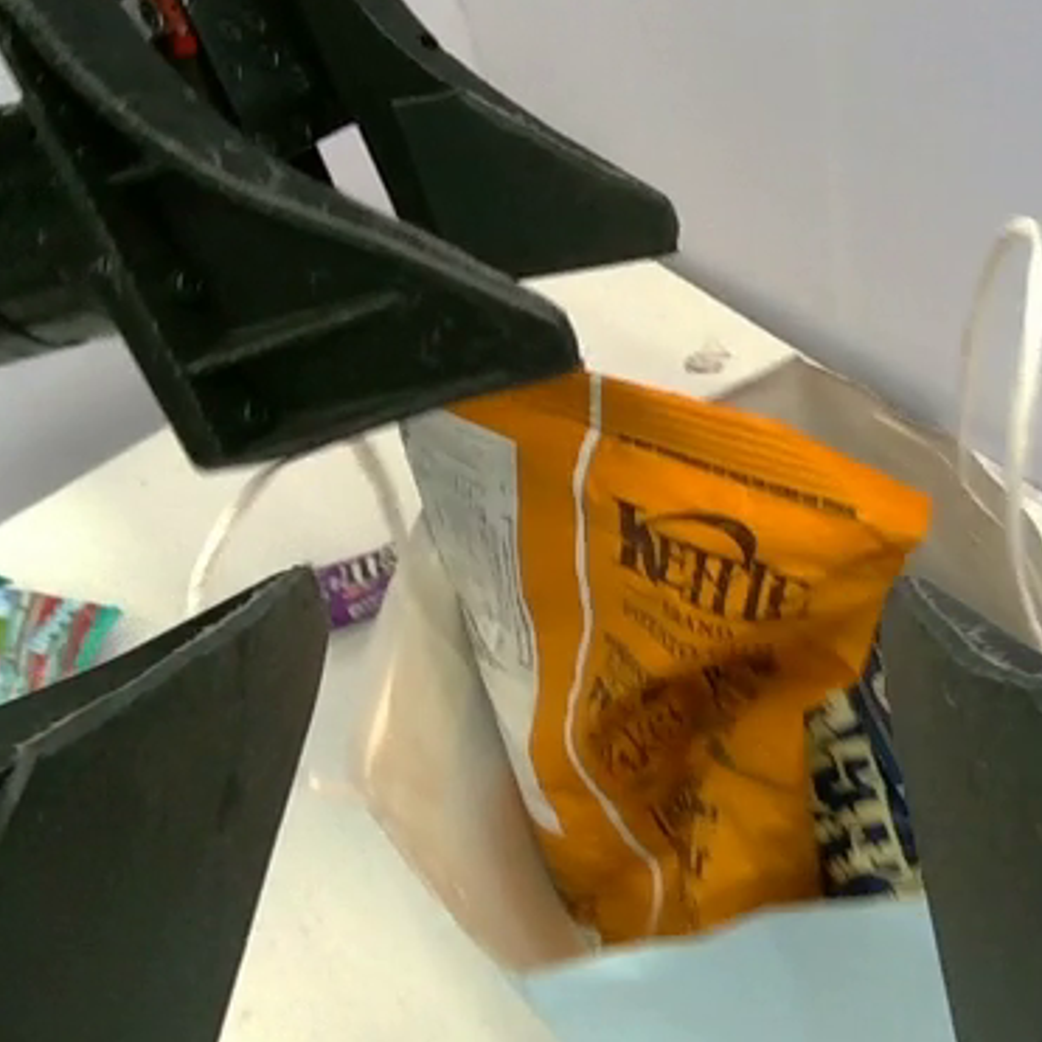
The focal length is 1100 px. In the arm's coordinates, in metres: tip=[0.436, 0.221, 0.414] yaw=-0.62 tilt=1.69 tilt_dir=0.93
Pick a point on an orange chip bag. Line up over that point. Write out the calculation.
Orange chip bag: pixel (675, 568)
Going straight down, the gripper lands at: (725, 1017)
Offset right in the picture ≈ 0.000 m
Offset up in the picture ≈ 0.075 m
Picture right, in the arm's axes = (cos(yaw), sin(yaw)) = (cos(-0.62), sin(-0.62)) = (0.814, -0.581)
Picture up, in the arm's axes = (-sin(yaw), cos(yaw)) = (0.581, 0.814)
Move = offset right × picture right + offset up × picture up = 0.000 × (0.814, -0.581) + 0.075 × (0.581, 0.814) = (0.044, 0.061) m
Target = tip + move = (0.436, 0.221) + (0.044, 0.061) = (0.480, 0.282) m
Length of the move = √(0.044² + 0.061²) = 0.075 m
Lined up to begin with (within 0.02 m)? 0.075 ≥ 0.02, so no
